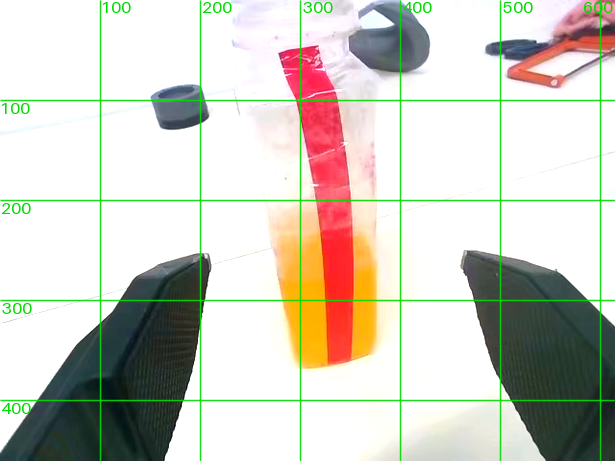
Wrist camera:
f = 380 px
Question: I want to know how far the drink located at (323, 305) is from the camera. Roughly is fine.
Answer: That's 0.16 m.

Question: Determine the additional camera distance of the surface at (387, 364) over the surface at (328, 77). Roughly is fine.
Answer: 0.06 m farther.

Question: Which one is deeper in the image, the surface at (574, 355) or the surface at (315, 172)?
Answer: Looks like the surface at (315, 172).

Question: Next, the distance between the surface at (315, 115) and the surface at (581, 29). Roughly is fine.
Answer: About 0.71 m apart.

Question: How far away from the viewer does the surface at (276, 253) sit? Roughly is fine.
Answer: It's roughly 0.14 m from the lens.

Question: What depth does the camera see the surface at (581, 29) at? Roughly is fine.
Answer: Somewhere near 0.60 m.

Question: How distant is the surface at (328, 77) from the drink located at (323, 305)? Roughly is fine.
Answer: I'd say 0.09 m.

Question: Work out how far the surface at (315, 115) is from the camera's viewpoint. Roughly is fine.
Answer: 0.12 m, roughly.

